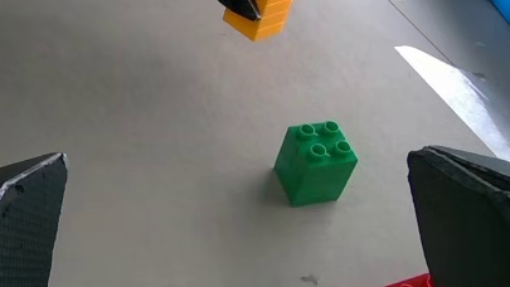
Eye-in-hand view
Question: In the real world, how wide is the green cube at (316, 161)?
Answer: 4.9 centimeters.

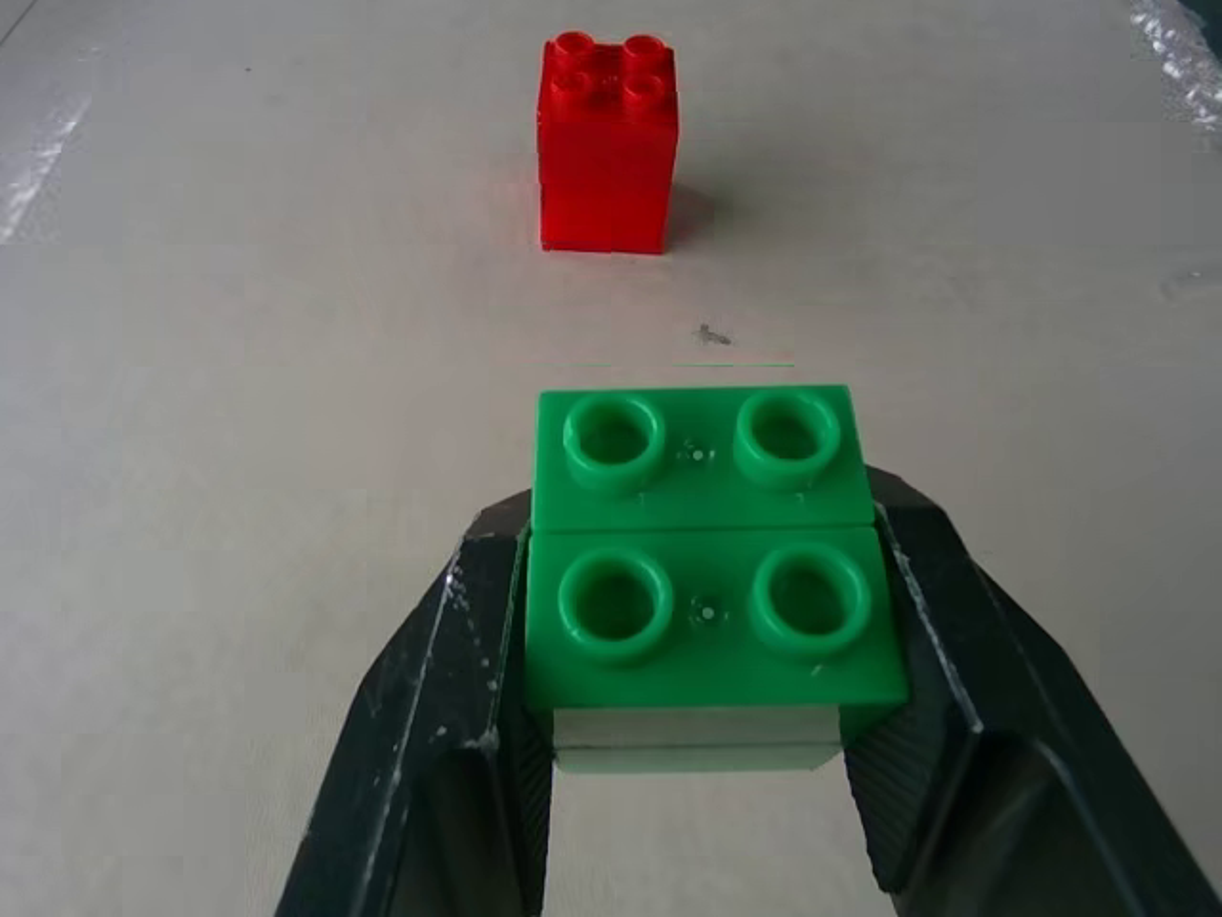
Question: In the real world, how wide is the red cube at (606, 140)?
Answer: 2.7 centimeters.

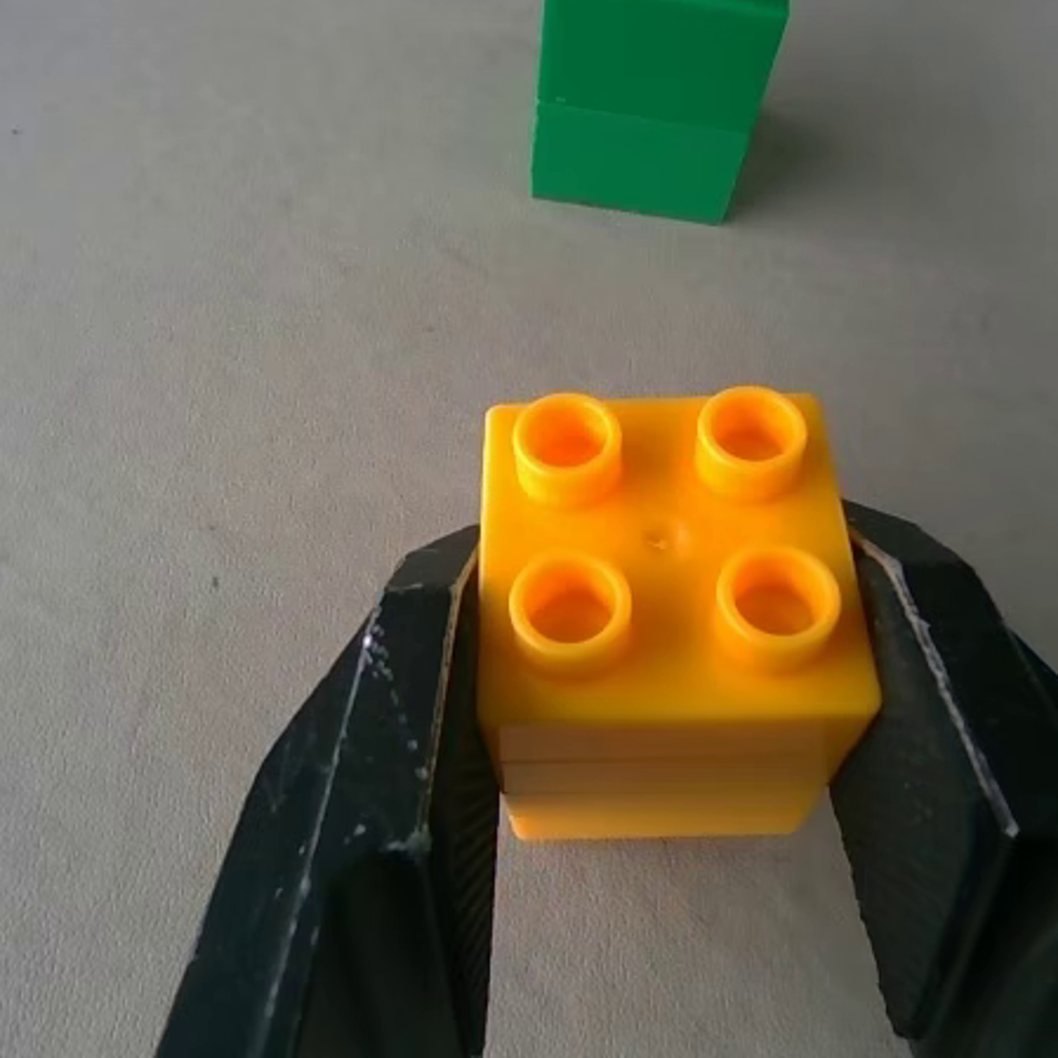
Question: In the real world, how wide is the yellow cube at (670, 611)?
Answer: 3.1 centimeters.

